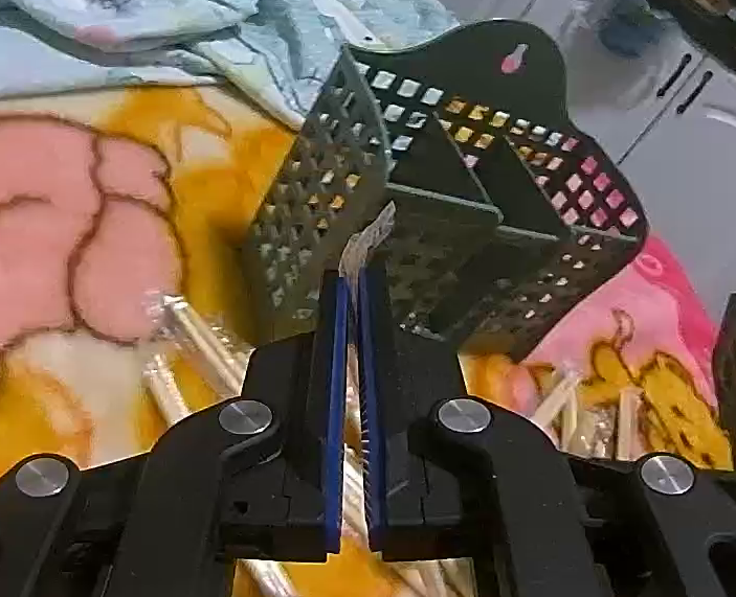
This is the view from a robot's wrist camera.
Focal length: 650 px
what is distance of the point at (558, 365) to the camera

It's roughly 39.5cm from the lens.

What distance separates the point at (484, 451) from the camera?

The point at (484, 451) sits about 7.8cm away.

The point at (251, 540) — depth?

Roughly 7.5cm.

Looking from the camera, how much further away is the point at (365, 22) than the point at (58, 13)?

Roughly 20.5cm.

What's the z-distance of the point at (206, 315) from the camera?

Roughly 28.2cm.

Range to the point at (54, 487)?

The point at (54, 487) sits about 6.9cm away.

Not the pixel distance, the real one: how far is the point at (365, 22) from the point at (58, 13)?

It's about 28.3cm.

